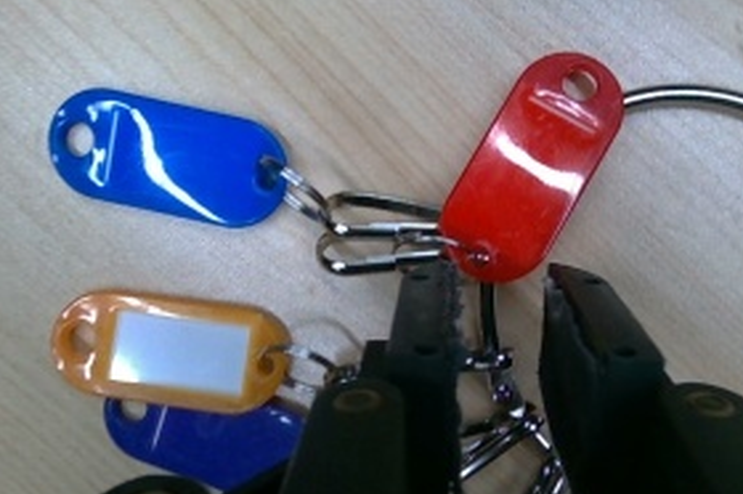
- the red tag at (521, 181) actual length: 2 inches.
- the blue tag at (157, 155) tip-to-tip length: 2 inches.
